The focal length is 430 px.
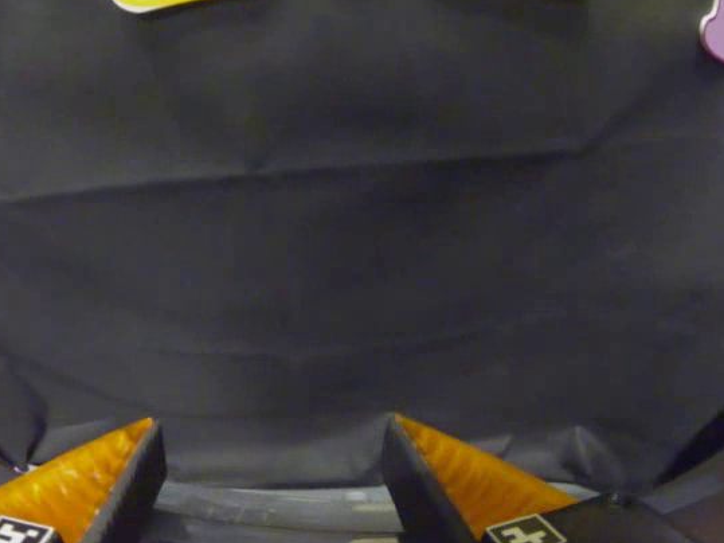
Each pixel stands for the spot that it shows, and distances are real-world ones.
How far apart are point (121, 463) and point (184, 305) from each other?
38.0 cm

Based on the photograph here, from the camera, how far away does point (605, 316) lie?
0.543 meters

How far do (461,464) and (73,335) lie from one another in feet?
1.874

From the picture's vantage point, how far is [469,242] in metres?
0.423

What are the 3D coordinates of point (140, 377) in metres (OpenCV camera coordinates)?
(-0.326, 0.187, 0.573)

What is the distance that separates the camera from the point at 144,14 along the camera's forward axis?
0.227 meters

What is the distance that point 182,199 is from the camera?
355 mm

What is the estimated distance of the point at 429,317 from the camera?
1.661ft

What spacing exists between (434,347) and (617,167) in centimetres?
33.6

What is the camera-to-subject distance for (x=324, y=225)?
39.1cm

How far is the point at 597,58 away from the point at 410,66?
6.80 inches

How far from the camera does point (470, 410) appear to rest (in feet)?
2.241

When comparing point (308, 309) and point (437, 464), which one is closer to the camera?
point (437, 464)

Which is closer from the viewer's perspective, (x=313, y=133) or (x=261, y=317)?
(x=313, y=133)

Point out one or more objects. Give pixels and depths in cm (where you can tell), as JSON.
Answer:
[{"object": "black cloth wall", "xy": [278, 218], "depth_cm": 38.1}, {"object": "dark glossy panel", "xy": [266, 518]}]

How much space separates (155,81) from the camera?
0.884 feet

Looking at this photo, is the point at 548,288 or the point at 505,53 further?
the point at 548,288

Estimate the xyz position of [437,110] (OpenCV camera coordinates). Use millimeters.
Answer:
(64, -142, 315)
